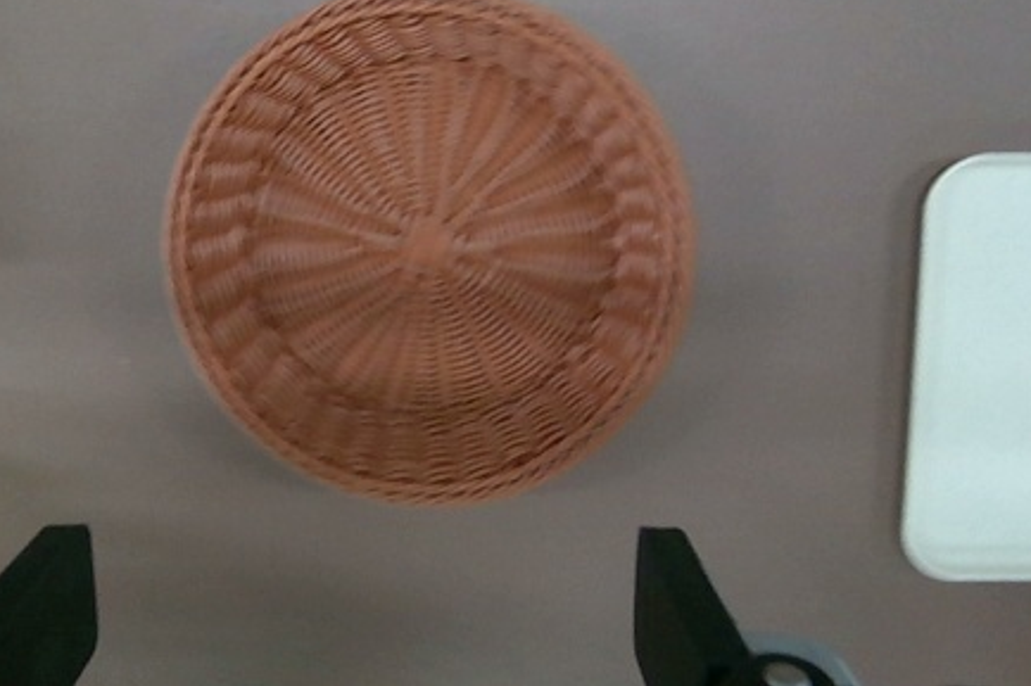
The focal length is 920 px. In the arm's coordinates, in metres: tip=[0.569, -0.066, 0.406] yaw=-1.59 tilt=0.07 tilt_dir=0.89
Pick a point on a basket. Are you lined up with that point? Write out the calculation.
Basket: pixel (428, 248)
Where the gripper would land: (455, 253)
Offset right in the image ≈ -0.016 m
Offset up in the image ≈ 0.004 m
Image right, in the arm's axes = (cos(yaw), sin(yaw)) = (cos(-1.59), sin(-1.59)) = (-0.019, -1.000)
Image up, in the arm's axes = (-sin(yaw), cos(yaw)) = (1.000, -0.019)
Move = offset right * image right + offset up * image up = -0.016 * (-0.019, -1.000) + 0.004 * (1.000, -0.019) = (0.004, 0.016) m
Goal = tip + move = (0.569, -0.066) + (0.004, 0.016) = (0.573, -0.050) m
Distance to move = sqrt(0.004^2 + 0.016^2) = 0.016 m
Lined up (within 0.02 m)? 0.016 < 0.02, so yes
